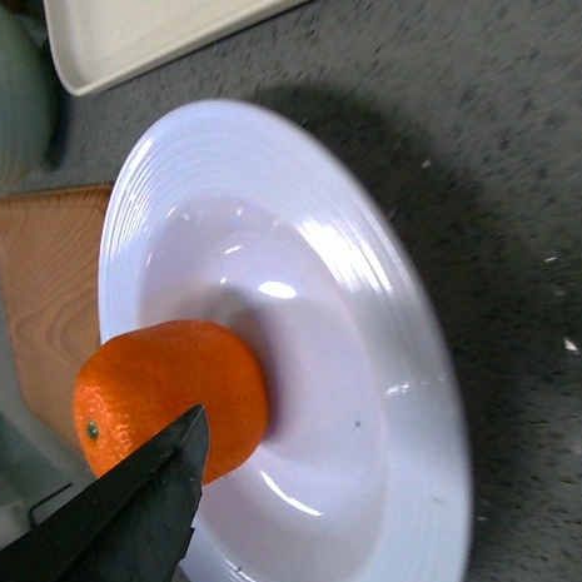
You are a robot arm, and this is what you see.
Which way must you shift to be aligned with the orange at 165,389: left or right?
left

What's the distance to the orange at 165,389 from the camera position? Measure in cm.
roughly 18.0 cm

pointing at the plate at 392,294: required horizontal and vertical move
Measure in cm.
0.0 cm left; 0.8 cm up

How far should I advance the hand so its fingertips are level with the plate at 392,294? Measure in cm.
roughly 3.8 cm

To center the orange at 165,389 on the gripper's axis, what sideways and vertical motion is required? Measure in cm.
7.9 cm left; 4.7 cm down

